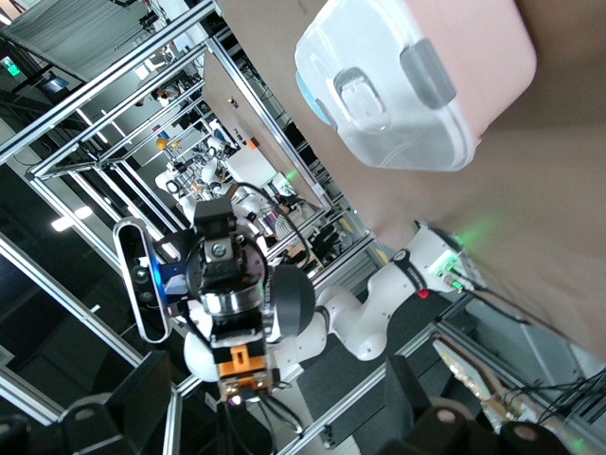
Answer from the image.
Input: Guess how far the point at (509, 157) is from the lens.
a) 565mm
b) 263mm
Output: a
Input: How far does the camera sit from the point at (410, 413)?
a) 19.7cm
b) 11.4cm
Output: b
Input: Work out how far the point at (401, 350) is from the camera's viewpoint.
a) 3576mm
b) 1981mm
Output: b
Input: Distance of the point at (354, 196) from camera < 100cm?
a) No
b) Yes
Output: a
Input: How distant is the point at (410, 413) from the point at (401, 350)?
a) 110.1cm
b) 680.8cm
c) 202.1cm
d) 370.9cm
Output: c
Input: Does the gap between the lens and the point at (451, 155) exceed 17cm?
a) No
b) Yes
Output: b
